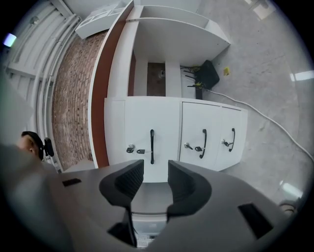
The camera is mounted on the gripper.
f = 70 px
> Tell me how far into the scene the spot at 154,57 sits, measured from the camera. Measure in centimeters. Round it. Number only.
55
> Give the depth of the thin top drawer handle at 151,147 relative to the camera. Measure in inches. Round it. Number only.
9
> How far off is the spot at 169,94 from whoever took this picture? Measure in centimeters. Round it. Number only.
63
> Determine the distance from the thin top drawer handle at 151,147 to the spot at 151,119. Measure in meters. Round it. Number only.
0.08
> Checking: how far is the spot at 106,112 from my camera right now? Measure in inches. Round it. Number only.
9
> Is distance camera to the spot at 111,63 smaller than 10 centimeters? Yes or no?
no
